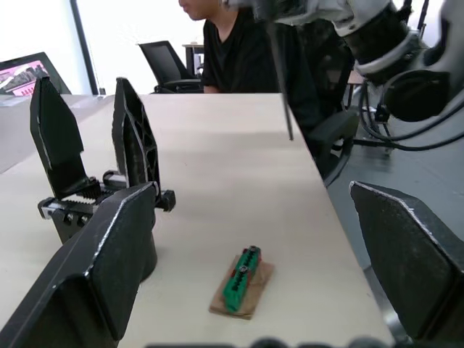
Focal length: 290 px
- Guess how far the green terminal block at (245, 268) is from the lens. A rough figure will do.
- 19 centimeters
